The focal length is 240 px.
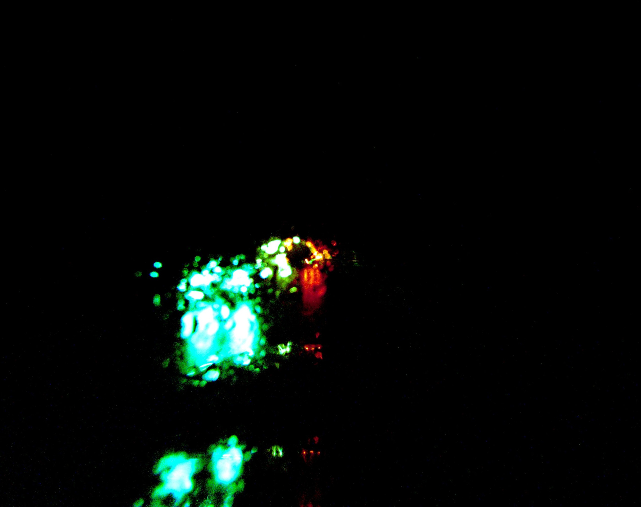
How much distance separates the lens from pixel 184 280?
505 inches

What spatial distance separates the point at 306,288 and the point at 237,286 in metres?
2.74

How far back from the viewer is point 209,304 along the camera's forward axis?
24.0ft

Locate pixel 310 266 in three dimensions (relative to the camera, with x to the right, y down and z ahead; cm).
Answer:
(-158, 158, 2586)

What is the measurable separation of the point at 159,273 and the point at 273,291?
563 centimetres

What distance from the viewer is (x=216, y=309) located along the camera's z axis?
9096 millimetres

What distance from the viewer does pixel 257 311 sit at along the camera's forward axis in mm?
6482

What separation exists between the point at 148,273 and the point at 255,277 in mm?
4593

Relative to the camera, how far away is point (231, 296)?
9261mm

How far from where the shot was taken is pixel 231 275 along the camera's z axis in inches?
367

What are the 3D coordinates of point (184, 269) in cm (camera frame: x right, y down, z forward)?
(-764, 91, 1308)

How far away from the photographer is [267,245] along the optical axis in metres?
79.9

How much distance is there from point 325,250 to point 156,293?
46768mm

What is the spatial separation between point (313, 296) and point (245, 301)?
7.43 ft

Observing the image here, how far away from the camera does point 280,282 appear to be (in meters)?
12.5

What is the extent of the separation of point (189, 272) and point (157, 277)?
9.36 feet

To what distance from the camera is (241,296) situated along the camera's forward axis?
906 centimetres

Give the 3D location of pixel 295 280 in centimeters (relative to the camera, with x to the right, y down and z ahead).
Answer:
(-162, 154, 1338)
